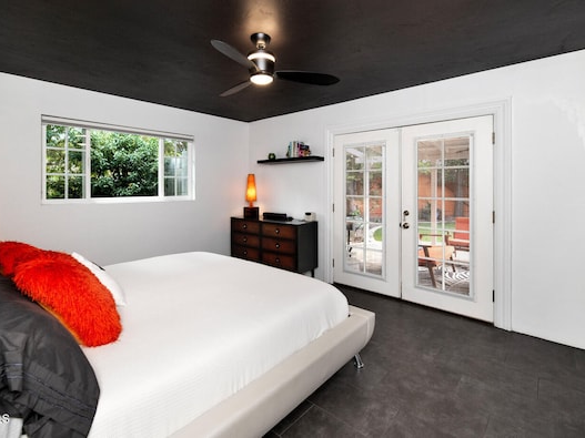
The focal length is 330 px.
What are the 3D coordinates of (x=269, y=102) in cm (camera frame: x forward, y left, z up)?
(393, 28, 141)

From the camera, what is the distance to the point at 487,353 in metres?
2.47

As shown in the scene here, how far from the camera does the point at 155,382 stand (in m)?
1.14

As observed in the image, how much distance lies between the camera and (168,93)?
352 centimetres

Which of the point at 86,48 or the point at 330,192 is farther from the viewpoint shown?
the point at 330,192

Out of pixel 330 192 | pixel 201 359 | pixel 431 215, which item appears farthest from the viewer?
pixel 330 192

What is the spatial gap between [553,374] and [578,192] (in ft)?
4.46

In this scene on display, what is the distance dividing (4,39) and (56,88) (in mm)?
950

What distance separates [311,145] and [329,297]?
267 cm

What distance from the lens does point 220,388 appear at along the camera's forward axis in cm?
132

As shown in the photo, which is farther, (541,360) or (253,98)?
(253,98)

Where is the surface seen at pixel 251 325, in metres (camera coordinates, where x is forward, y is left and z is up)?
(1.56, 0.20, -0.51)

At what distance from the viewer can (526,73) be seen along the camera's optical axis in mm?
2684

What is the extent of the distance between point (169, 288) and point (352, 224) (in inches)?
99.6

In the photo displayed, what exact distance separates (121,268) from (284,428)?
1.64 metres

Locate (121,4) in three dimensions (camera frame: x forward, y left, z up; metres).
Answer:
(1.87, 0.98, 1.23)

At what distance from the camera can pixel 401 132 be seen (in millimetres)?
3485

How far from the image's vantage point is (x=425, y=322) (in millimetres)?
3047

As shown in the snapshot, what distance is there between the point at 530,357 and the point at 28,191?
4491 millimetres

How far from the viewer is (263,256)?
431 cm

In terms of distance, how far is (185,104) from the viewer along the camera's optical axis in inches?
156

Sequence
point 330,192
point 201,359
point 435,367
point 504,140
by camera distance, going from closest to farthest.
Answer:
point 201,359
point 435,367
point 504,140
point 330,192

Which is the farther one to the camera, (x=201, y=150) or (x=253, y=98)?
(x=201, y=150)
